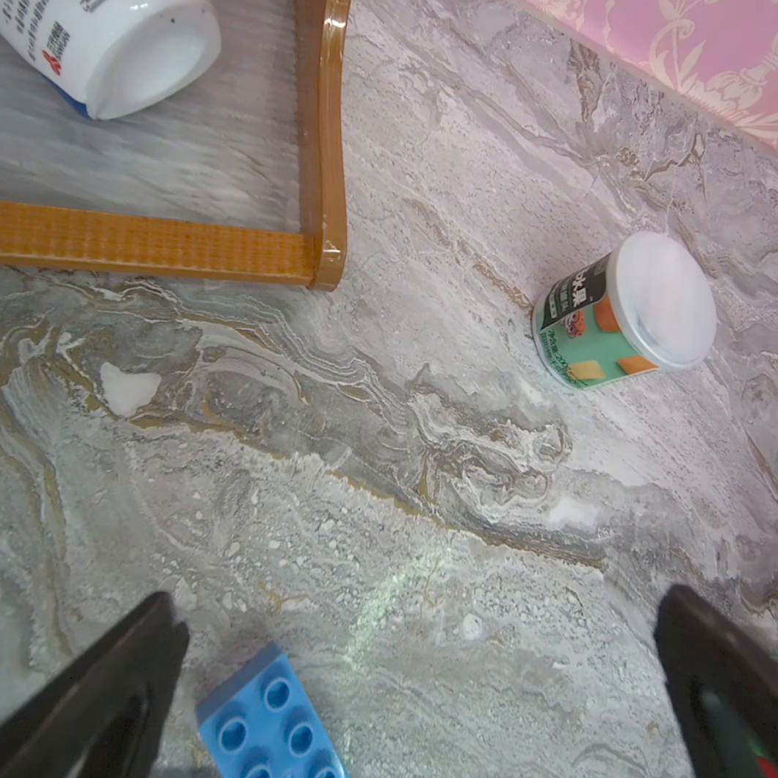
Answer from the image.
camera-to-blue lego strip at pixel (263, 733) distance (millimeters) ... 164
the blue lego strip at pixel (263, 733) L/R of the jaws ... left
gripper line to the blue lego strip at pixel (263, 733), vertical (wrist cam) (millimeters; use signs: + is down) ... 98
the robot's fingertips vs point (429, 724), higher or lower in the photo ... higher
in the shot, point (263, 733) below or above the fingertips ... below
